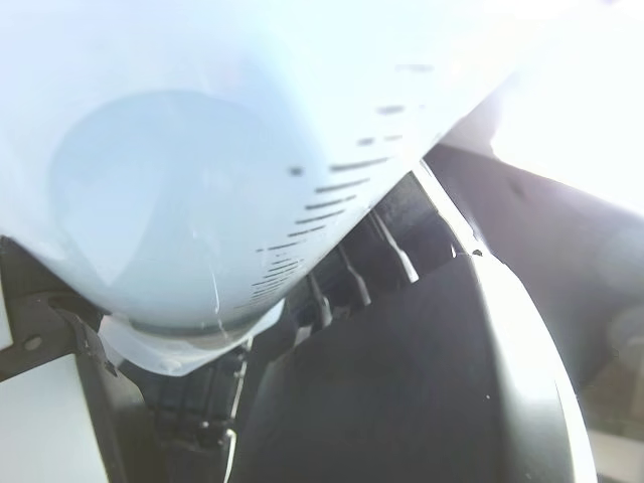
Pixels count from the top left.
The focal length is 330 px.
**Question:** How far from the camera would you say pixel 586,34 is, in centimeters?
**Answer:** 31.3

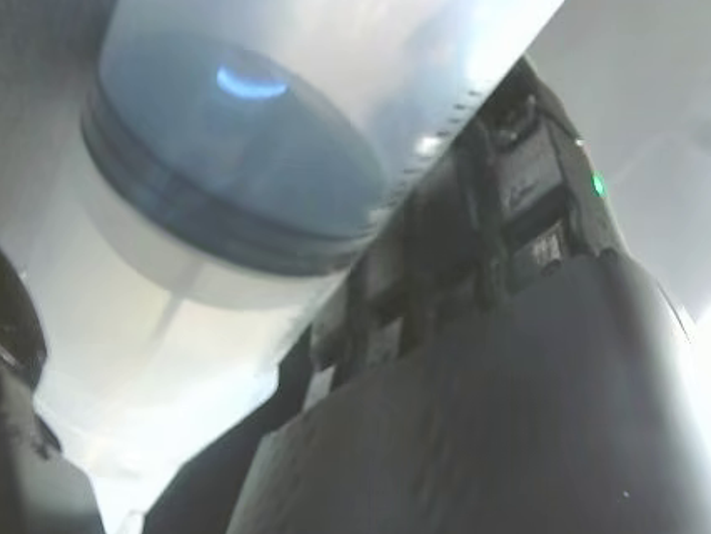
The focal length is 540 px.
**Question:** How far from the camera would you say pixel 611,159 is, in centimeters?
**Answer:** 38.5

